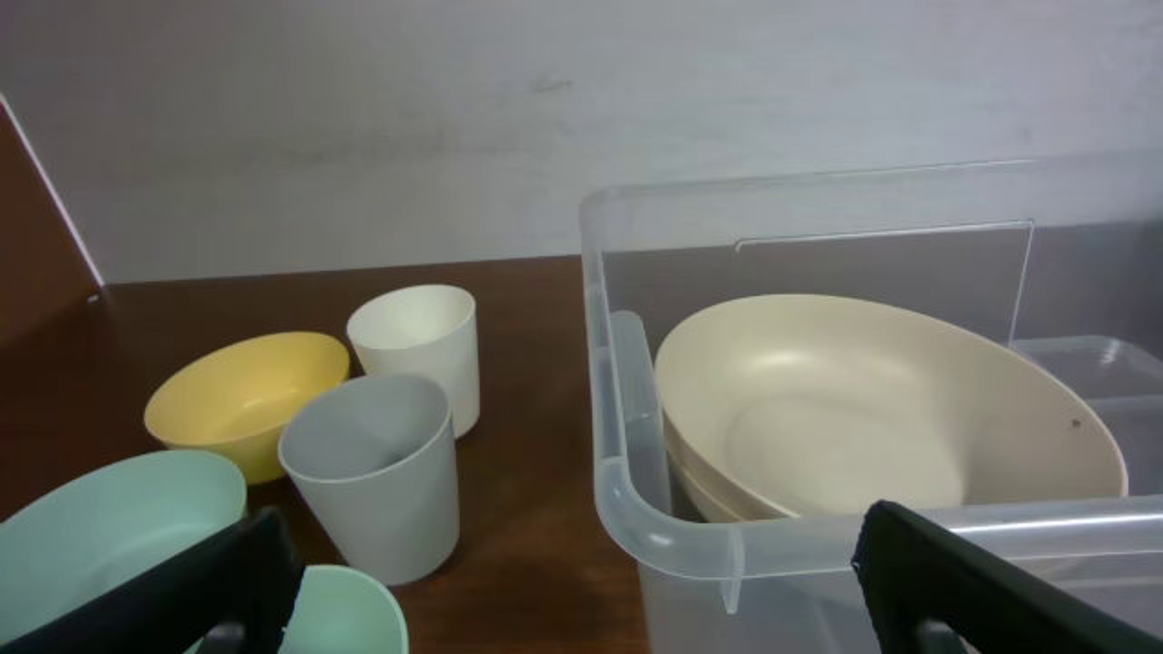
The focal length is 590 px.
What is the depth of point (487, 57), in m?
0.539
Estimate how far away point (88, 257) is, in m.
0.662
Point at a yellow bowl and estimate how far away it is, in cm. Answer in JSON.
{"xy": [220, 409], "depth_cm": 39.7}
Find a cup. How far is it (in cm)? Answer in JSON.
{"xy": [413, 327], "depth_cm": 37.7}
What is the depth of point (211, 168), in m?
0.606
